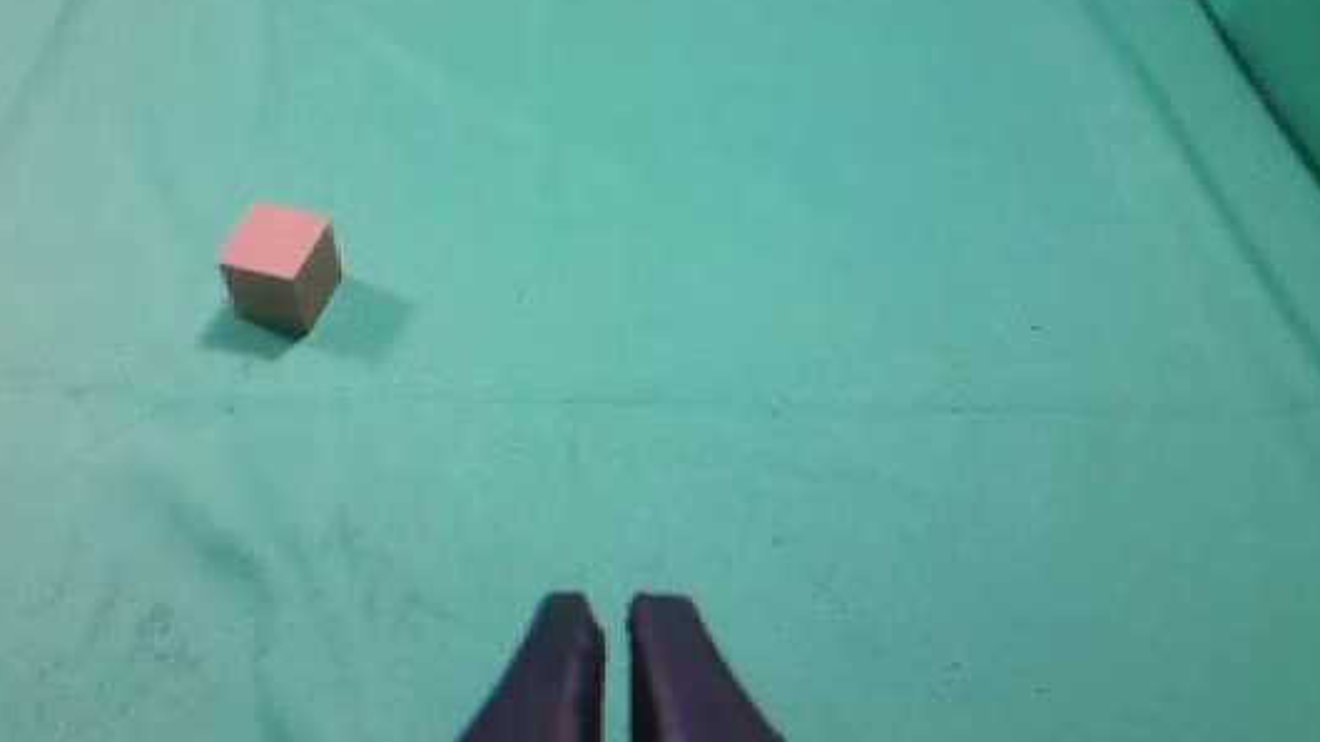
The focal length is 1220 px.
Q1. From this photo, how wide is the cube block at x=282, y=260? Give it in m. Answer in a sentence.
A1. A gripper closing on the cube block at x=282, y=260 needs an opening of about 0.041 m.

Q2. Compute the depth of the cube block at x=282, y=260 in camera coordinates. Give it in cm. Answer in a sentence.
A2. From the lens, the cube block at x=282, y=260 is about 44.0 cm away.

